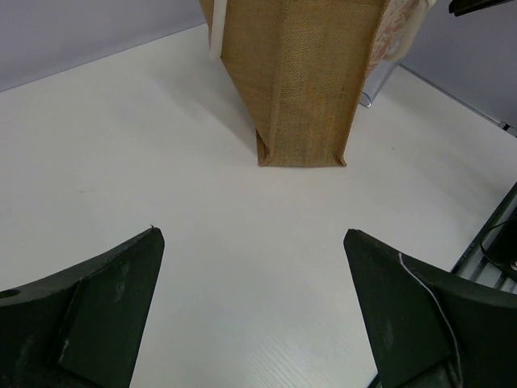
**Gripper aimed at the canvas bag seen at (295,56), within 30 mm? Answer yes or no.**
No.

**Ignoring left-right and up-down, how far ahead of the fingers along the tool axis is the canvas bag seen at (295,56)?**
About 301 mm along the axis.

